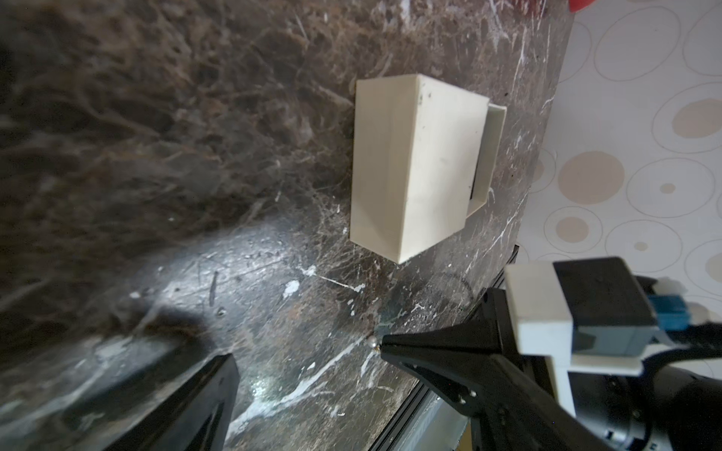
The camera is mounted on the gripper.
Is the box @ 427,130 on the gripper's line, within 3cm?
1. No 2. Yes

1.

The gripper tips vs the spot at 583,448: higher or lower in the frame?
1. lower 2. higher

2.

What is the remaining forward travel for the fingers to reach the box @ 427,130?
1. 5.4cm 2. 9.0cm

1.

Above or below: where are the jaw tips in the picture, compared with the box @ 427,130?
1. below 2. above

1.

